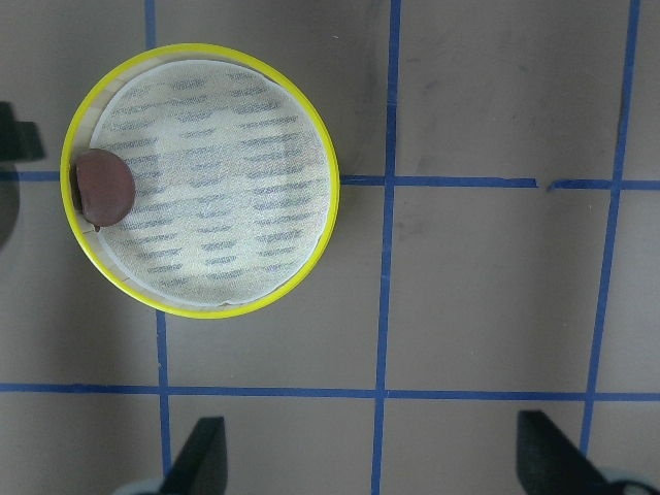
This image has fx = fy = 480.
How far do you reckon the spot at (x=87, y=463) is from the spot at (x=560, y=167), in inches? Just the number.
24.7
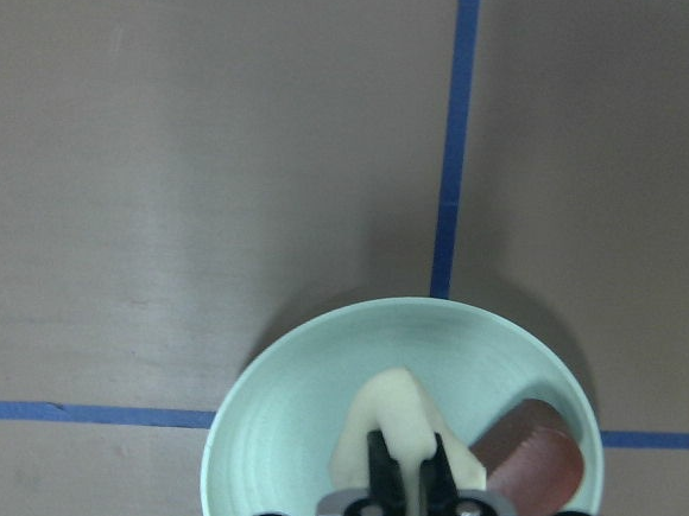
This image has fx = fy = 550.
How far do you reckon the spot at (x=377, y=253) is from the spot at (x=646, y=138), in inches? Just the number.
5.6
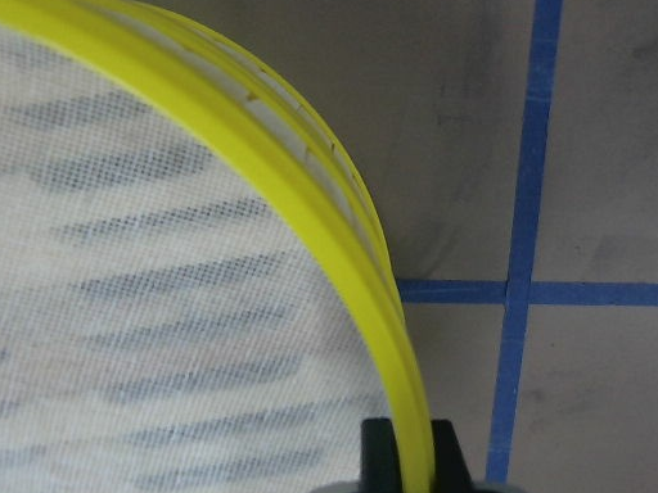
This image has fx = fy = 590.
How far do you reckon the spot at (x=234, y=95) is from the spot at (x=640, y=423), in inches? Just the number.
9.3
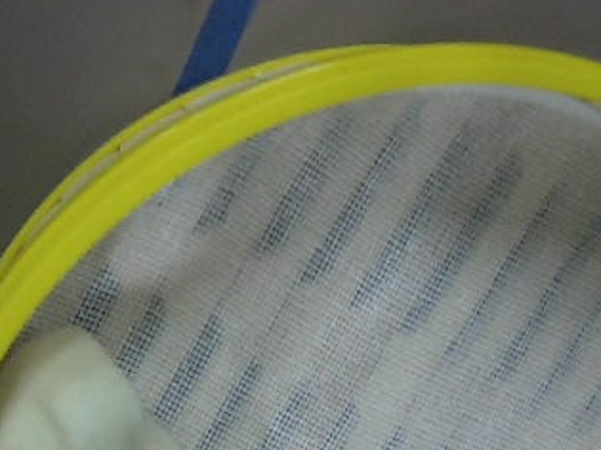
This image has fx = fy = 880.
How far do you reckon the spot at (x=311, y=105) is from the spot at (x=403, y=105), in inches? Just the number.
1.9
